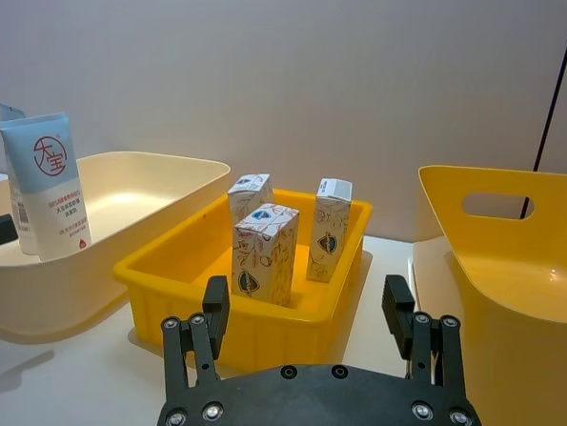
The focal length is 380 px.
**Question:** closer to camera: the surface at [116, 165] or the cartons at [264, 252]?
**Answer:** cartons at [264, 252]

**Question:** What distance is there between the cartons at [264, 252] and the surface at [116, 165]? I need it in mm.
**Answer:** 434

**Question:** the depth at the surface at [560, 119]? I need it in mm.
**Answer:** 406

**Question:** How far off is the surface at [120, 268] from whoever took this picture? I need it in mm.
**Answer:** 298

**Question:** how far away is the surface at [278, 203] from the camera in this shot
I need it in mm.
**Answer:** 483

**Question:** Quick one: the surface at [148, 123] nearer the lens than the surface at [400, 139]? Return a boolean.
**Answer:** false

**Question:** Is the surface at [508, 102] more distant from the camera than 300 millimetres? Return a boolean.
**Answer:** true

